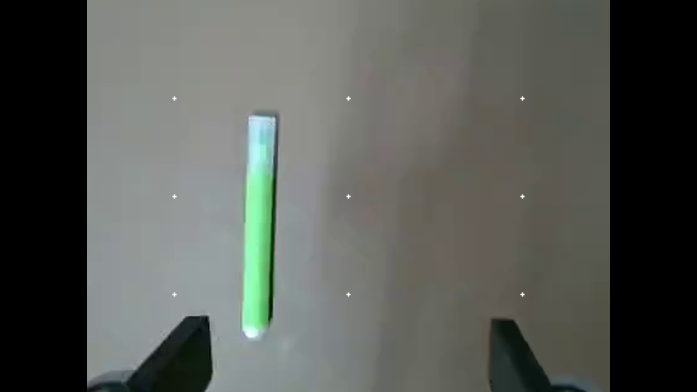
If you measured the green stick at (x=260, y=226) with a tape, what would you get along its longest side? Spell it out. Fourteen centimetres.
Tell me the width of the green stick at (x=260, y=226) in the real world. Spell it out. Two centimetres.
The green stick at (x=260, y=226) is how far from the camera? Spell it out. Twenty-eight centimetres.
